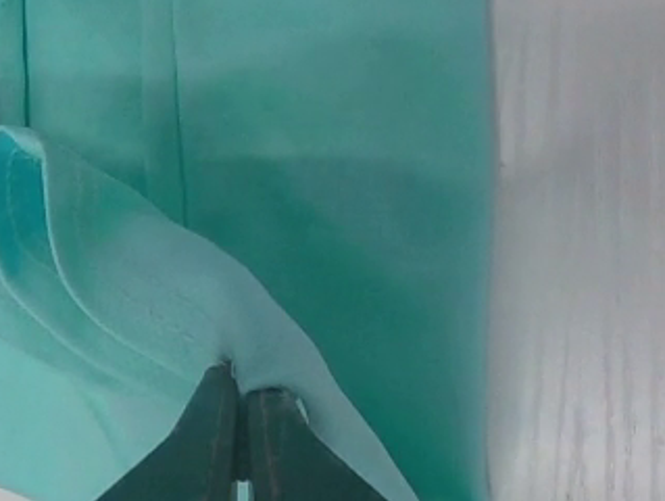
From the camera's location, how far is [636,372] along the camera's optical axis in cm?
22.4

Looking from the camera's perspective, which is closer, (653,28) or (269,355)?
(269,355)

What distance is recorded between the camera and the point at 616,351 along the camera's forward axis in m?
0.225

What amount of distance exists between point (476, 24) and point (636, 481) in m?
0.137

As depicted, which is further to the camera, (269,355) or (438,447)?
(438,447)

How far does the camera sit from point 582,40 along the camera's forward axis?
21.5cm

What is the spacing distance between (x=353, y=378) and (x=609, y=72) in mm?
113

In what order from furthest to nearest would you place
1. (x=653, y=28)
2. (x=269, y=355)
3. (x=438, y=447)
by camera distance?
1. (x=438, y=447)
2. (x=653, y=28)
3. (x=269, y=355)

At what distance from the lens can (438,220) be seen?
0.229 meters

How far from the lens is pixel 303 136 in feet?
0.772

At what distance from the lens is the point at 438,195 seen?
228mm

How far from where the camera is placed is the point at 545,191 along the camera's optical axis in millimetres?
224

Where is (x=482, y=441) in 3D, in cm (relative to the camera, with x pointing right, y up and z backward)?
(4.6, -5.8, -24.0)

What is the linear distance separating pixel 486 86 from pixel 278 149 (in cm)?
6.3

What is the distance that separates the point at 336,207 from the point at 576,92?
0.073 metres

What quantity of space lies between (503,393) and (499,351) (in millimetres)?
13

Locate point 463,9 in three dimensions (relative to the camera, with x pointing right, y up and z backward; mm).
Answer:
(36, 65, -220)

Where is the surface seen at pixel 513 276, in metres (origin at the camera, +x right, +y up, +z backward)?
(0.052, -0.008, -0.230)

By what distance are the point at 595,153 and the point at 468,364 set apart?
0.069 metres

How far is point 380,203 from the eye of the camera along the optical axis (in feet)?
0.763

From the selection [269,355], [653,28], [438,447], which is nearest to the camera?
[269,355]

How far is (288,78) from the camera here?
0.233 meters

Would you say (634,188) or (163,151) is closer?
(634,188)
